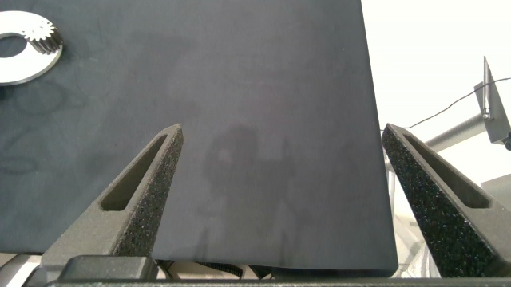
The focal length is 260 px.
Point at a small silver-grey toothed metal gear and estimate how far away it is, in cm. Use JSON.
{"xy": [43, 37], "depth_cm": 37.7}
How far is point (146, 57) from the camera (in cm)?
43.2
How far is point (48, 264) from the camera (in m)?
0.062
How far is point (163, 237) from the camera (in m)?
0.330
